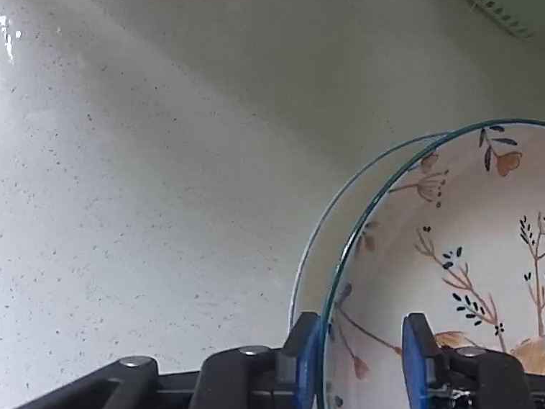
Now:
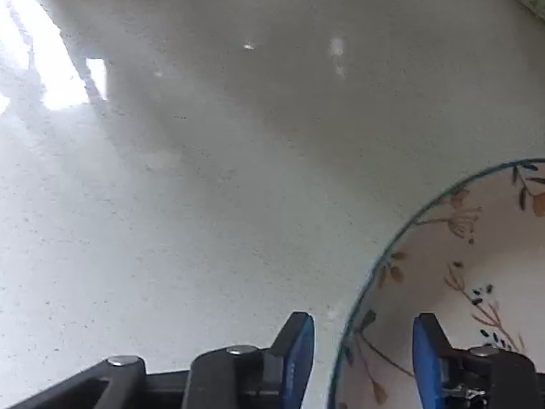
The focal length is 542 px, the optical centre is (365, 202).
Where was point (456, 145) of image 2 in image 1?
[378, 97]
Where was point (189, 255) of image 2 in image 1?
[135, 202]
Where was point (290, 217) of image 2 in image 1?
[230, 163]
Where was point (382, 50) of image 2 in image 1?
[309, 7]
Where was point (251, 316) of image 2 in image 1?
[198, 259]
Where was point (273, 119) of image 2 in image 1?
[210, 70]
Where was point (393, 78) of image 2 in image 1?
[320, 33]
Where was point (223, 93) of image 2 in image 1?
[161, 44]
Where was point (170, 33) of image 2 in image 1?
out of view
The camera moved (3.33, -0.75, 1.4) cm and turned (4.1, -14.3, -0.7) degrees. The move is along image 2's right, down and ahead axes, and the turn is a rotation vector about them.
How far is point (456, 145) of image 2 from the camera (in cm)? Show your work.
Match in image 1: (378, 97)
Lens distortion: small
With the camera's turn undone = (378, 97) rotated by (-4.1, 14.3, 0.7) degrees = (517, 135)
Shift in x = 517 - 456 = 61 px
Pixels from centre = 517 - 365 = 152 px
Depth = (focal length · move right - pixels from centre · move ahead) / shift = (542 · 3.33 - 152 · 1.4) / 61 = (1804.86 - 212.8) / 61 = 1592.06 / 61 = 26.1 cm
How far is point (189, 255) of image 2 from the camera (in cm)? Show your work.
Match in image 1: (135, 202)
Lens distortion: too large to triangulate
Depth ≈ 22.5 cm
